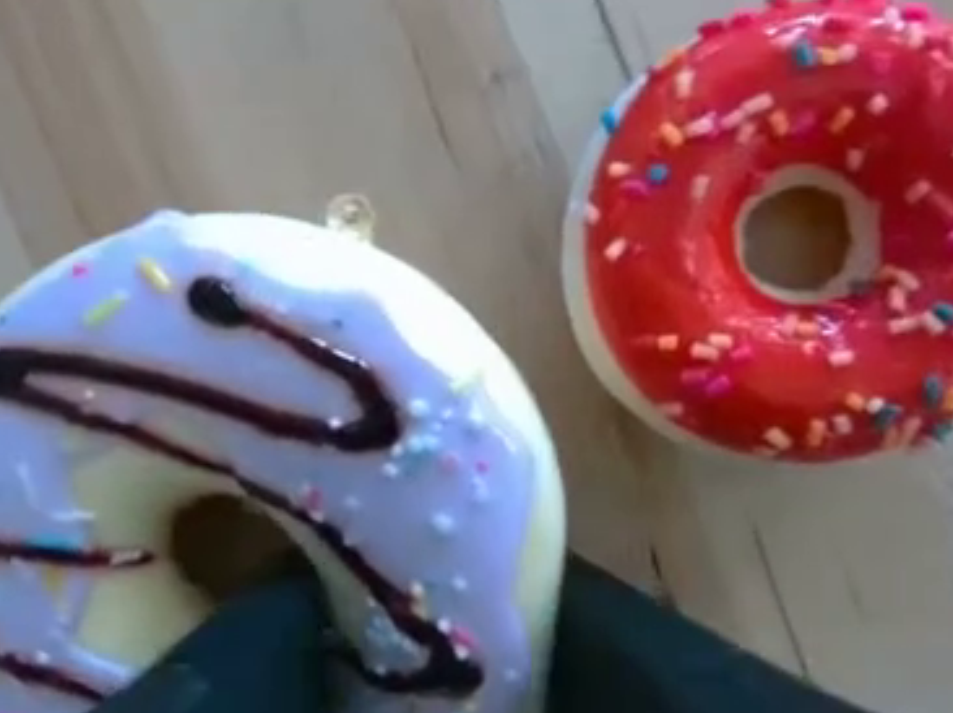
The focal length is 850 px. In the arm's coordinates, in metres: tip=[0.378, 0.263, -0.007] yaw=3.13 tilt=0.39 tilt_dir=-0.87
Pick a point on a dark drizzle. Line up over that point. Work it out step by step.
Dark drizzle: at (373, 428)
Where the gripper would land: (443, 596)
Gap right in the picture ≈ -0.001 m
Gap up in the picture ≈ 0.022 m
Picture right, in the arm's axes = (cos(yaw), sin(yaw)) = (cos(3.13), sin(3.13)) = (-1.000, 0.012)
Picture up, in the arm's axes = (-sin(yaw), cos(yaw)) = (-0.012, -1.000)
Move = gap right * picture right + gap up * picture up = -0.001 * (-1.000, 0.012) + 0.022 * (-0.012, -1.000) = (0.001, -0.022) m
Goal = tip + move = (0.378, 0.263) + (0.001, -0.022) = (0.379, 0.241) m
Length of the move = sqrt(0.001^2 + (-0.022)^2) = 0.022 m
Lined up before the move (within 0.02 m)? 0.022 >= 0.02, so no
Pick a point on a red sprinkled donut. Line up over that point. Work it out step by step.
Red sprinkled donut: at (821, 230)
Where the gripper would land: (443, 596)
Gap right in the picture ≈ 0.042 m
Gap up in the picture ≈ 0.043 m
Picture right, in the arm's axes = (cos(yaw), sin(yaw)) = (cos(3.13), sin(3.13)) = (-1.000, 0.012)
Picture up, in the arm's axes = (-sin(yaw), cos(yaw)) = (-0.012, -1.000)
Move = gap right * picture right + gap up * picture up = 0.042 * (-1.000, 0.012) + 0.043 * (-0.012, -1.000) = (-0.043, -0.042) m
Goal = tip + move = (0.378, 0.263) + (-0.043, -0.042) = (0.335, 0.221) m
Length of the move = sqrt((-0.043)^2 + (-0.042)^2) = 0.060 m
Lined up before the move (within 0.02 m)? 0.060 >= 0.02, so no
